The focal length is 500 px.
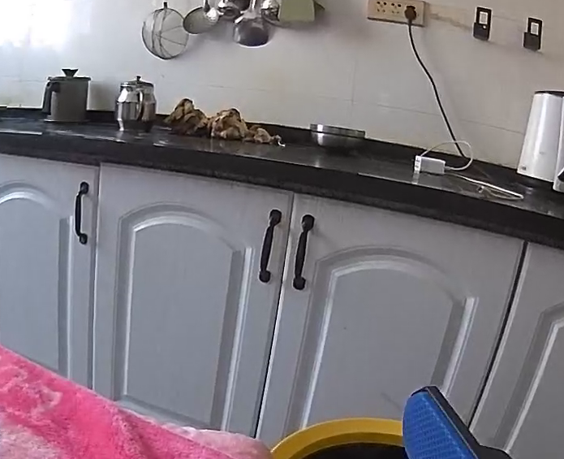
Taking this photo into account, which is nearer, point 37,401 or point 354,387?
point 37,401

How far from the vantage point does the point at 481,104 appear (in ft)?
4.015

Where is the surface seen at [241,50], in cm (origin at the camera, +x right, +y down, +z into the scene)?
(-10.3, -51.5, 137.7)

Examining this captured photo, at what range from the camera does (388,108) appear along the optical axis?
1.295m

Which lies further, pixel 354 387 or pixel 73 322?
pixel 73 322

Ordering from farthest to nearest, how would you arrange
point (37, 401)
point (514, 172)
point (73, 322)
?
point (514, 172) > point (73, 322) > point (37, 401)

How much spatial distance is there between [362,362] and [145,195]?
0.499m

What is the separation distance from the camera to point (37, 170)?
972 mm

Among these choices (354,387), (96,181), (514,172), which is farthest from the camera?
(514,172)

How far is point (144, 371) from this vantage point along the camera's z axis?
38.89 inches

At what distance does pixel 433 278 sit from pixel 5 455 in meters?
0.669

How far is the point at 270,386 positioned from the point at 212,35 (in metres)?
1.008

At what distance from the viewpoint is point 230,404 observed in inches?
37.01

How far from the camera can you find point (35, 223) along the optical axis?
3.285ft

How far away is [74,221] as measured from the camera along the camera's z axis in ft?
3.156

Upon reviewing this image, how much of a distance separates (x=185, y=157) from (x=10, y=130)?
1.475 feet

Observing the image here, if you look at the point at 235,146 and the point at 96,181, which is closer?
the point at 96,181

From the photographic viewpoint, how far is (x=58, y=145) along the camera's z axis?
932 millimetres

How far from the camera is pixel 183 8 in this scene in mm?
1396

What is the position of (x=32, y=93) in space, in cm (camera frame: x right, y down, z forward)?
(-87.9, -50.8, 160.0)

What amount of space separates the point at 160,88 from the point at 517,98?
3.396ft

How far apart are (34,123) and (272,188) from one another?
0.852m

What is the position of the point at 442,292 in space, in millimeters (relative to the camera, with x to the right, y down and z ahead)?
(266, 97, 787)
